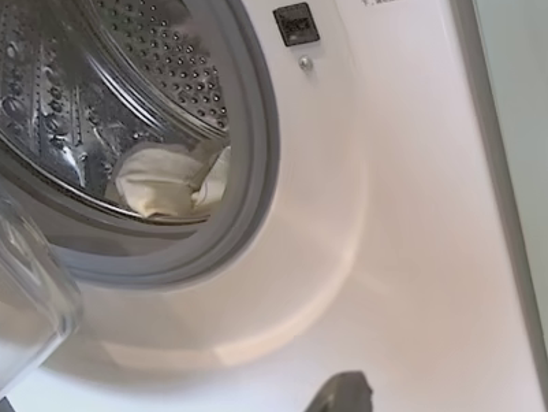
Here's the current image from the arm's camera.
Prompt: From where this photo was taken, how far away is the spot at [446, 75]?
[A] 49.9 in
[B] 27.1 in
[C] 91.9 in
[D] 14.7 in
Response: D

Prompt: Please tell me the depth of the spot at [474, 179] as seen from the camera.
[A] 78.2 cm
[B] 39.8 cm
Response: B

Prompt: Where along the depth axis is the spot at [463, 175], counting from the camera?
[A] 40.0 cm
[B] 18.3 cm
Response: A

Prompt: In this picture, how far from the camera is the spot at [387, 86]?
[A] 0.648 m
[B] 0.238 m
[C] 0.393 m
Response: C

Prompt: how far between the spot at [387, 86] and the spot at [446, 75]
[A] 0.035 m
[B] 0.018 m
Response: A

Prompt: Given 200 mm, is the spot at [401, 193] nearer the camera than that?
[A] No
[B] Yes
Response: A

